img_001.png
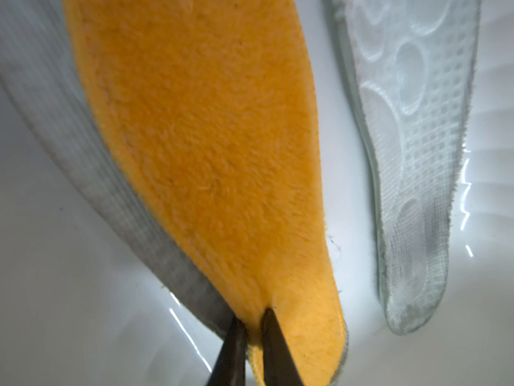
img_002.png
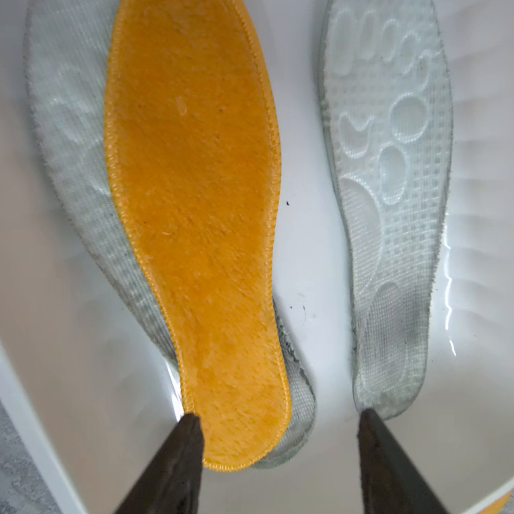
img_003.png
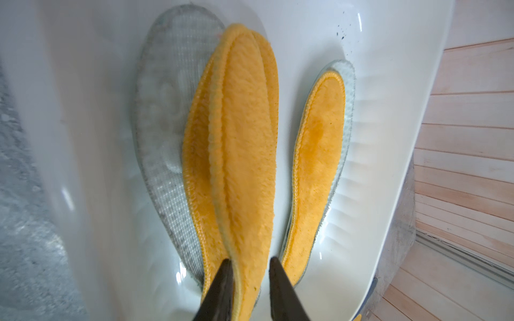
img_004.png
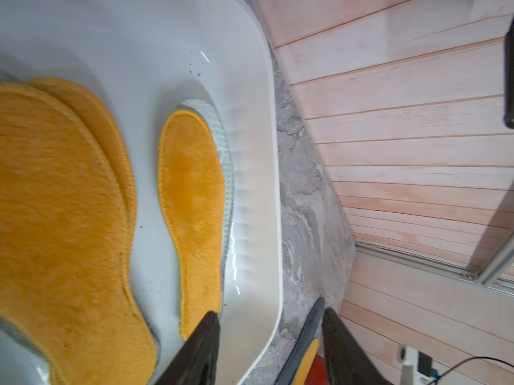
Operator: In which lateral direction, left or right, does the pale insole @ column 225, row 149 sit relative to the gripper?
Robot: left
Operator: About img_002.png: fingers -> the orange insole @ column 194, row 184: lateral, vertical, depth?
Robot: left by 3.9 cm, up by 3.7 cm, forward by 8.2 cm
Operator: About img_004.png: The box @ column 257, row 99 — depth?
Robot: 22.3 cm
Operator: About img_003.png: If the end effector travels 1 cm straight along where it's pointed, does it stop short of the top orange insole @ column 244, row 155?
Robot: yep
